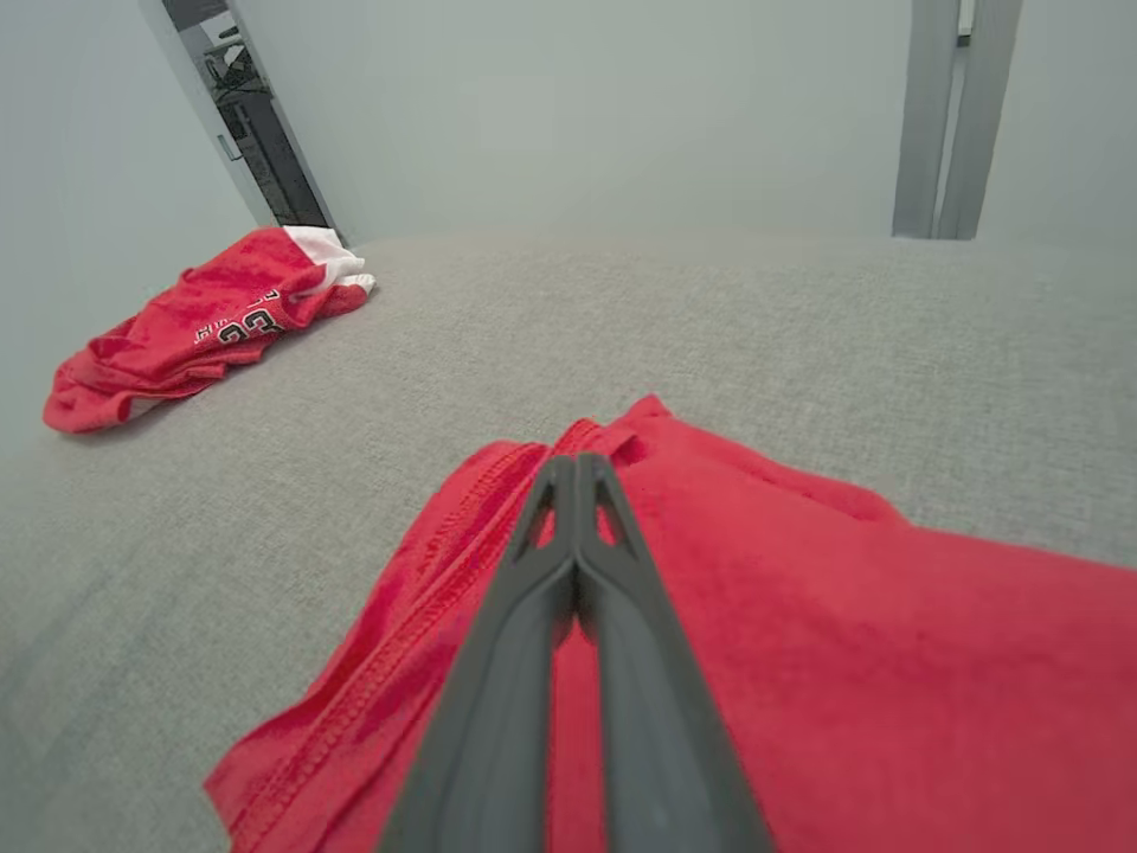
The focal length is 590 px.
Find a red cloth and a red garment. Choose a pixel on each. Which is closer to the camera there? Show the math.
Red cloth: pixel (994, 697), depth: about 11.0 cm
Red garment: pixel (156, 351), depth: about 37.6 cm
Depths: 11.0 < 37.6
Closer to the camera: red cloth
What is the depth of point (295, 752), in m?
0.130
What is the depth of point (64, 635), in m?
0.251
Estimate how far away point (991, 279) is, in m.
0.274
